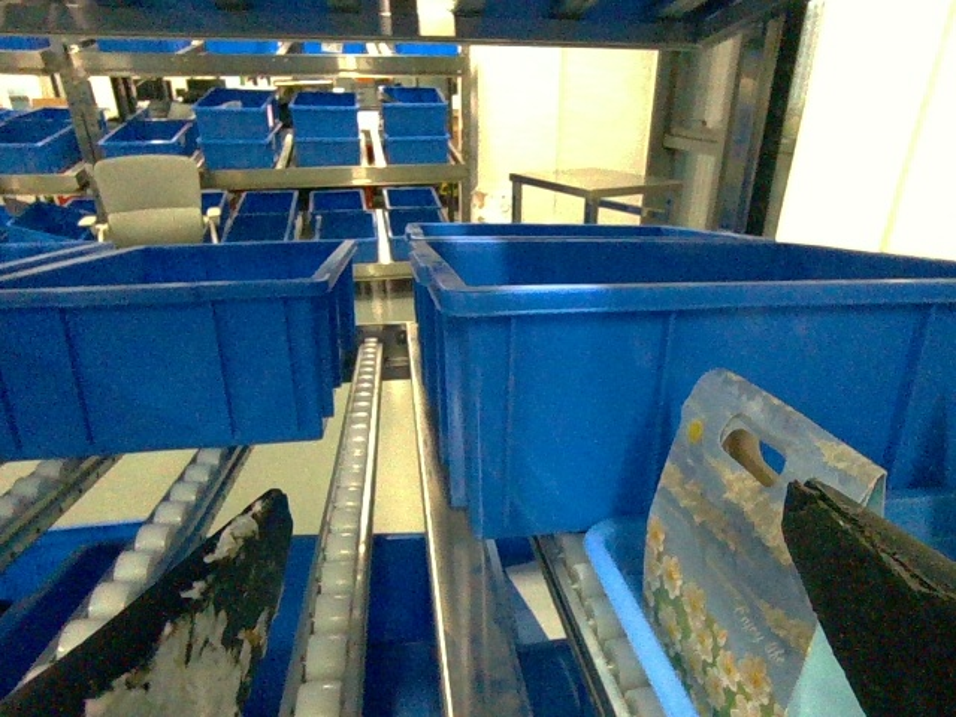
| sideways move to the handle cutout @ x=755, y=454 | right: 4.3 in |
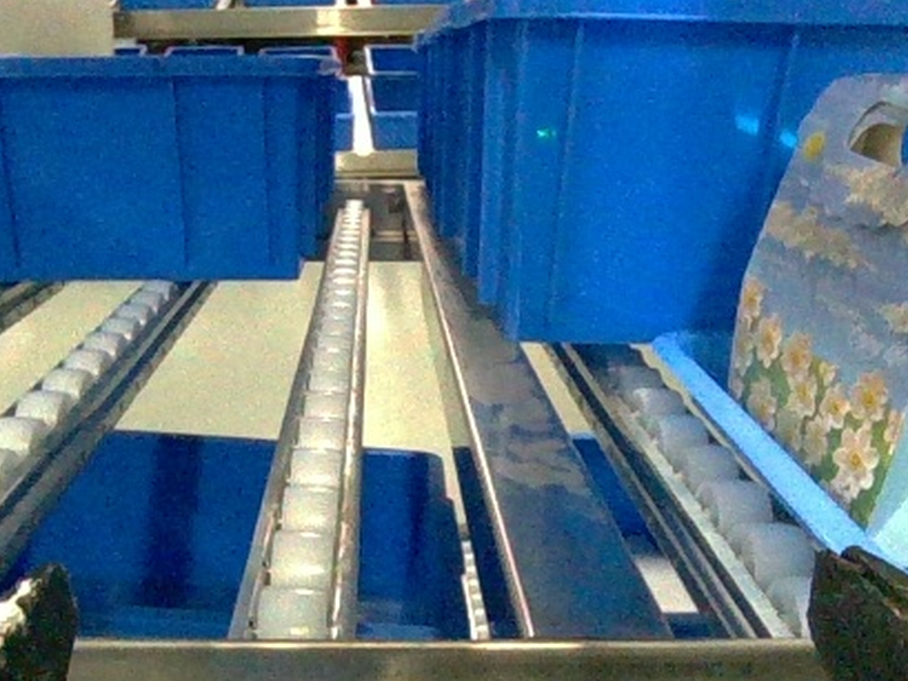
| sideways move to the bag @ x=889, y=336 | right: 6.2 in |
